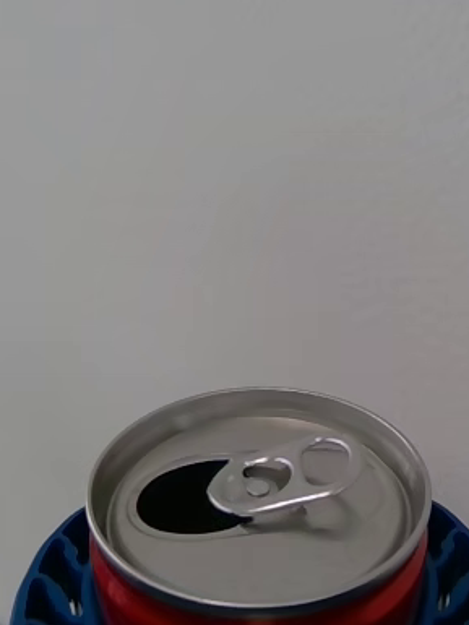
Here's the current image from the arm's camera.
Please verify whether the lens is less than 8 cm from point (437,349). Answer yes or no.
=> No.
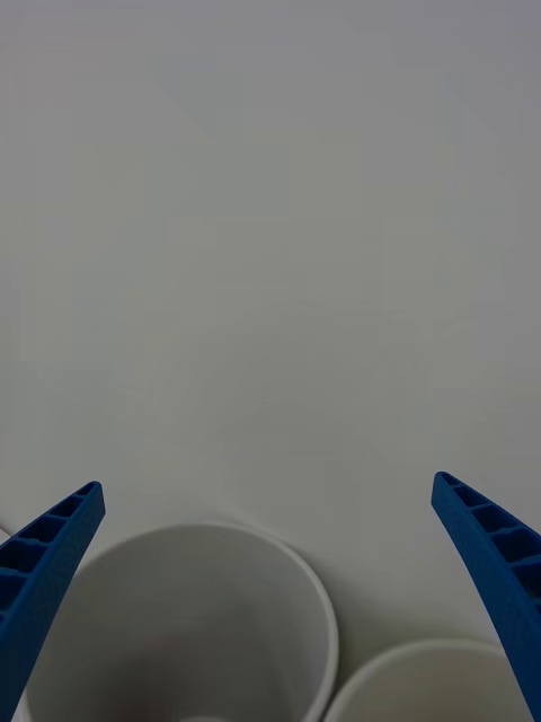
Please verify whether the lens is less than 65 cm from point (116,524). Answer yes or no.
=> Yes.
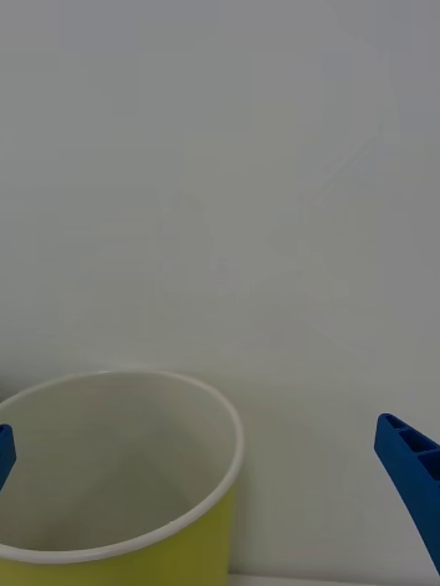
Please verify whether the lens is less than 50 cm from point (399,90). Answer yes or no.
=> Yes.
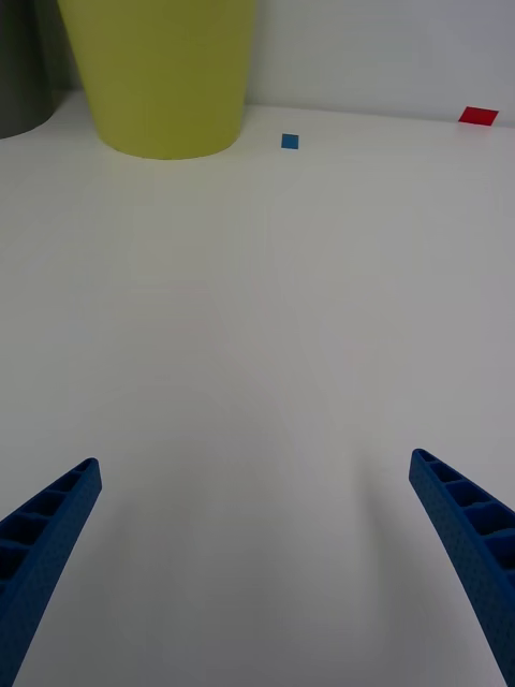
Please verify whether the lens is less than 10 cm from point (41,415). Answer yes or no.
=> No.
